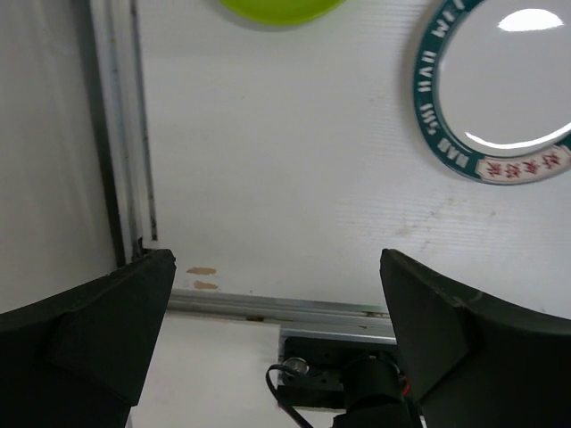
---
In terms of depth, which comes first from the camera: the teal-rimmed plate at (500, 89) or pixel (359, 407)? the teal-rimmed plate at (500, 89)
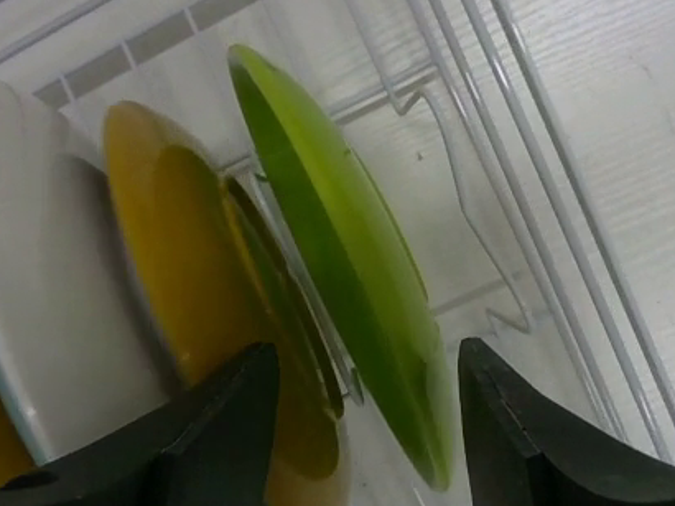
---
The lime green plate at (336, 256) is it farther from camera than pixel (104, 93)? no
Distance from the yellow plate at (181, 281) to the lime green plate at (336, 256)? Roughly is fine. 4 centimeters
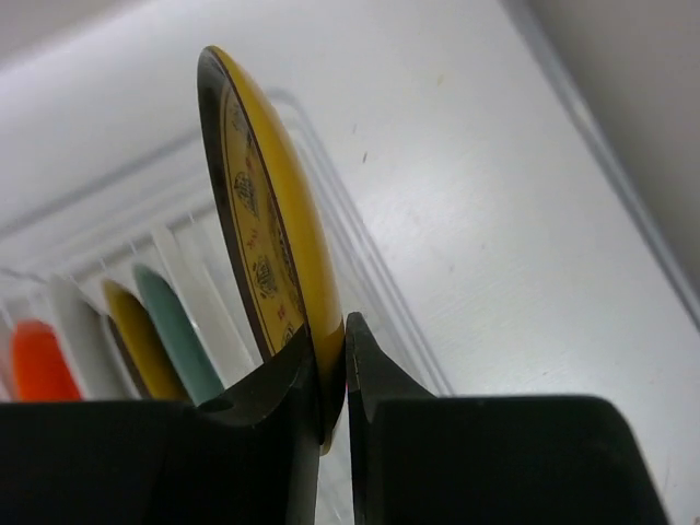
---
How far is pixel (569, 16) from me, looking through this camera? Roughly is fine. 43 centimeters
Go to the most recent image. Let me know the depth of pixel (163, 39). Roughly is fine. 45 centimeters
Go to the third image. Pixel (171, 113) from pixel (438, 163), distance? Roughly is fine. 28 centimeters
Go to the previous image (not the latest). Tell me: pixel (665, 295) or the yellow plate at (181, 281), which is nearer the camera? the yellow plate at (181, 281)
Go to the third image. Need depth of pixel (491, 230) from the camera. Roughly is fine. 42 centimeters
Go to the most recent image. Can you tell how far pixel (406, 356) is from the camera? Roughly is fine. 41 centimeters
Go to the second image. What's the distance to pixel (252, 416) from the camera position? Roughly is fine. 12 centimeters
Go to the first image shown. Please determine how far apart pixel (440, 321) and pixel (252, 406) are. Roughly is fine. 42 centimeters
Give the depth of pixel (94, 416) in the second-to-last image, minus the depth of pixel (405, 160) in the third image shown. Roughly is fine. -30 centimeters
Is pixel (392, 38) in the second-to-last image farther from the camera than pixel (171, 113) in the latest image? no
